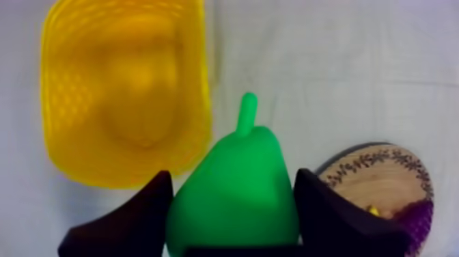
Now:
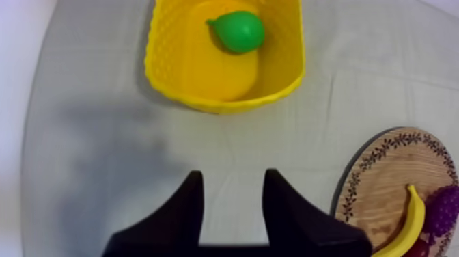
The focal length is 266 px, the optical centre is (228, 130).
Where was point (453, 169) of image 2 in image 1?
[427, 182]
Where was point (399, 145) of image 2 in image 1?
[360, 167]
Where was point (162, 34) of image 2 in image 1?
[62, 96]
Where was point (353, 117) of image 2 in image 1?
[302, 142]
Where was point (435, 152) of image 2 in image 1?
[406, 167]
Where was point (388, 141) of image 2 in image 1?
[346, 165]
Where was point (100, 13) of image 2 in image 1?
[17, 56]
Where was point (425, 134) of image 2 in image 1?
[395, 150]
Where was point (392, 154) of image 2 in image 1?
[350, 178]
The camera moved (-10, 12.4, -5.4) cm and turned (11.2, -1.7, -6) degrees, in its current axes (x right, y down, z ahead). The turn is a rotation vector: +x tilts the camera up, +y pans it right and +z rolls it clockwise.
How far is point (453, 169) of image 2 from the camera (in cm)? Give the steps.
Match in image 1: (427, 182)
Lens distortion: too large to triangulate
Depth by eye: about 39.5 cm
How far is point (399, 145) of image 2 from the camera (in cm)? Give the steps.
Match in image 1: (360, 167)
Lens distortion: too large to triangulate
Depth by eye: about 40.0 cm
